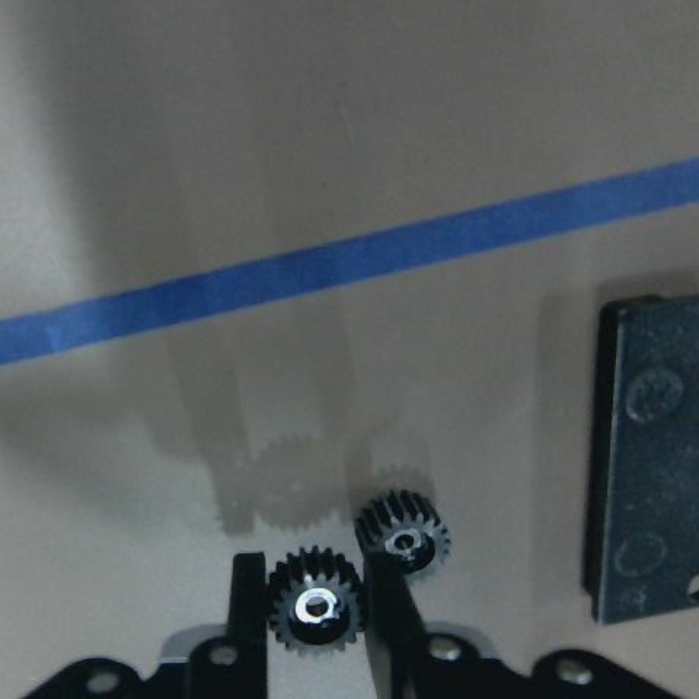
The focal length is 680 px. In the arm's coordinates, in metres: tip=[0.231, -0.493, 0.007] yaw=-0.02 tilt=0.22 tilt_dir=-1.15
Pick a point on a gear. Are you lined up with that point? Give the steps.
Gear: at (313, 589)
Where the gripper would land: (314, 594)
Offset right in the picture ~ -0.001 m
Offset up in the picture ~ 0.007 m
Picture right, in the arm's axes = (cos(yaw), sin(yaw)) = (cos(-0.02), sin(-0.02)) = (1.000, -0.020)
Picture up, in the arm's axes = (-sin(yaw), cos(yaw)) = (0.020, 1.000)
Move = offset right * picture right + offset up * picture up = -0.001 * (1.000, -0.020) + 0.007 * (0.020, 1.000) = (-0.001, 0.007) m
Target = tip + move = (0.231, -0.493) + (-0.001, 0.007) = (0.230, -0.486) m
Length of the move = sqrt((-0.001)**2 + 0.007**2) = 0.007 m
Lined up (within 0.02 m)? 0.007 < 0.02, so yes
